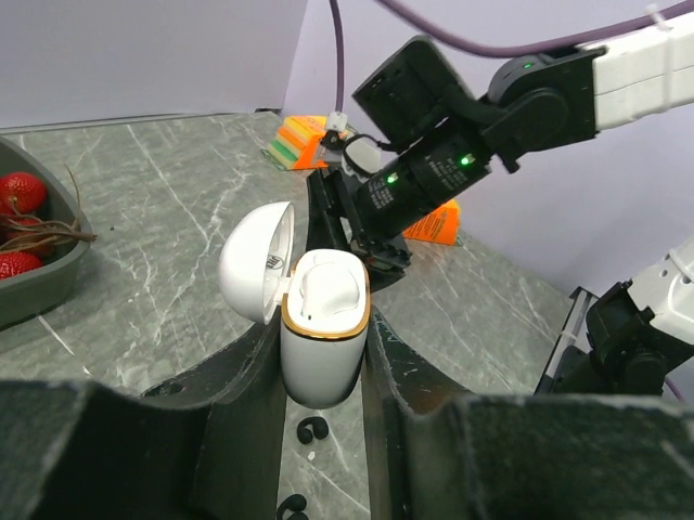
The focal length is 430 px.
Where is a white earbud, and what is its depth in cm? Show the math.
Location: (329, 287)
Opposite edges: (300, 292), (358, 289)
Size in pixels = sqrt((358 - 300)^2 + (292 - 289)^2) = 58 px
Physical size: about 1.6 cm
Depth = focal length * physical size / size in pixels = 430 * 1.6 / 58 = 11.9 cm
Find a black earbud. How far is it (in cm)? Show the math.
Location: (319, 425)
Opposite edges: (297, 434), (326, 424)
Size in pixels = sqrt((326 - 297)^2 + (434 - 424)^2) = 31 px
Physical size: about 2.6 cm
Depth = focal length * physical size / size in pixels = 430 * 2.6 / 31 = 36.1 cm
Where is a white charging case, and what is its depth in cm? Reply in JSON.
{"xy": [321, 351], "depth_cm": 11.4}
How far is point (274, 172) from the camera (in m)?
0.704
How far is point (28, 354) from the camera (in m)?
0.336
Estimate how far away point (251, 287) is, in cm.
11.9
